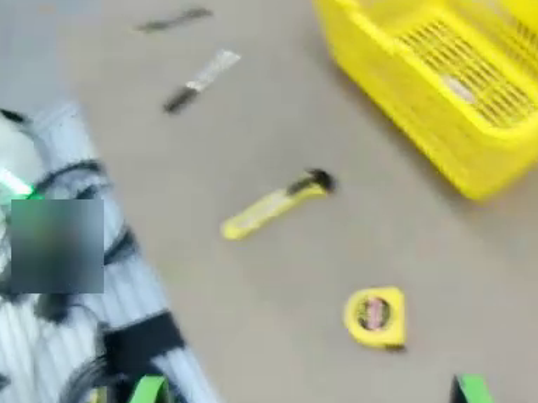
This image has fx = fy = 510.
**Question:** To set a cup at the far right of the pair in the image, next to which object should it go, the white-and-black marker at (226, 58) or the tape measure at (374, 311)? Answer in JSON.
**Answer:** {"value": "the tape measure"}

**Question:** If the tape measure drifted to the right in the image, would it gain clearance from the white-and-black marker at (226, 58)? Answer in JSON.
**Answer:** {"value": "yes"}

